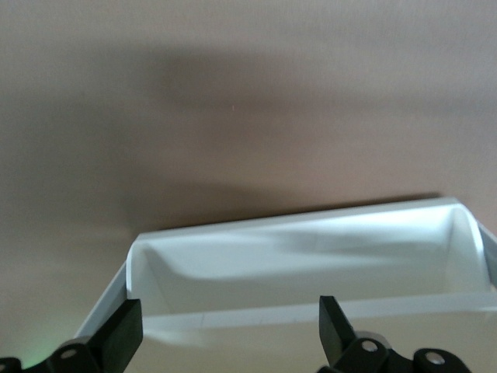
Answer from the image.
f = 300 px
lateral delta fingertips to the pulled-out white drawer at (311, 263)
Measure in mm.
59 millimetres to the right to line up with the pulled-out white drawer at (311, 263).
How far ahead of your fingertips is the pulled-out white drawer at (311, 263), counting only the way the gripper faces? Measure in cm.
7.9 centimetres.
